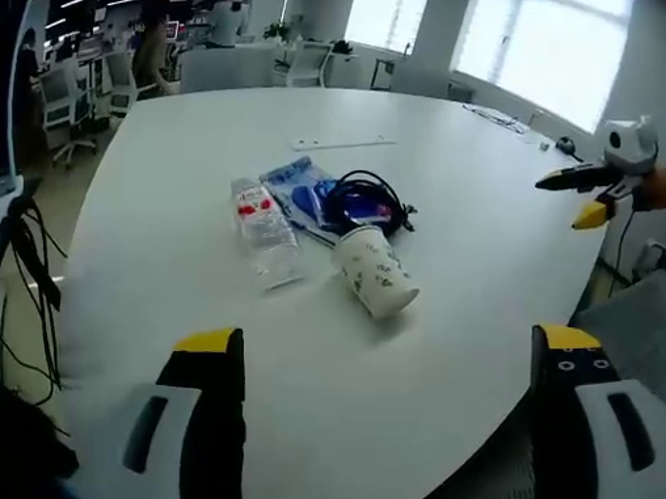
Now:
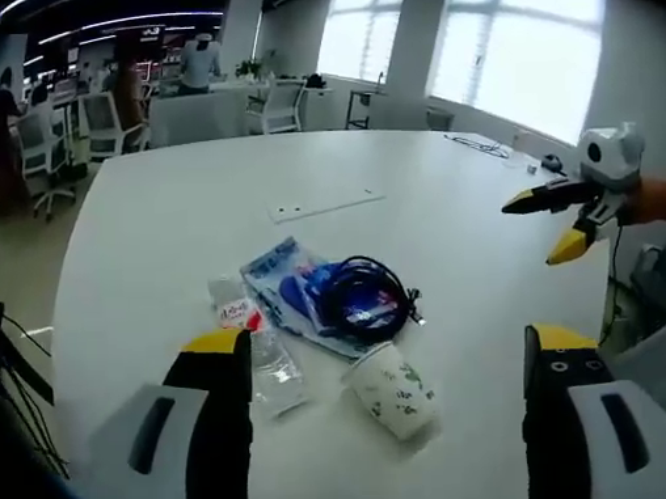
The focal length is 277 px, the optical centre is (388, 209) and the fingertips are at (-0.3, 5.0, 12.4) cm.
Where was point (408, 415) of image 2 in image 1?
[384, 288]
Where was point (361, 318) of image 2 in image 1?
[358, 221]
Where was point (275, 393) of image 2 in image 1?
[275, 268]
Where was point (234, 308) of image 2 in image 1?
[251, 193]
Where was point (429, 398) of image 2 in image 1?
[406, 277]
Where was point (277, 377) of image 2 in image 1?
[279, 249]
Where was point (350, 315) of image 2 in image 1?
[350, 217]
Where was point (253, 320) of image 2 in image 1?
[266, 202]
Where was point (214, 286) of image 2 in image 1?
[236, 182]
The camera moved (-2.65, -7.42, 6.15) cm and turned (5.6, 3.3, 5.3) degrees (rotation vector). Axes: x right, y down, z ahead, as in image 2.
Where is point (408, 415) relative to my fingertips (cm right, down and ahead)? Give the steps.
Same point in image 1: (384, 288)
Lens distortion: too large to triangulate
Estimated depth ≈ 18.5 cm
Right of the camera ≈ 1.7 cm
Down from the camera ≈ 17.3 cm
Offset = (right, down, depth) - fingertips = (1.7, 17.3, 18.5) - (-0.3, 5.0, 12.4) = (2.0, 12.3, 6.1) cm
If I closed now, would that point be between the fingertips? no
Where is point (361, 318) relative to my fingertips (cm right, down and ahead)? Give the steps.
Same point in image 1: (358, 221)
Lens distortion: too large to triangulate
Estimated depth ≈ 31.4 cm
Right of the camera ≈ -3.2 cm
Down from the camera ≈ 13.1 cm
Offset = (right, down, depth) - fingertips = (-3.2, 13.1, 31.4) - (-0.3, 5.0, 12.4) = (-2.9, 8.1, 19.0) cm
If I closed now, would that point be between the fingertips? no
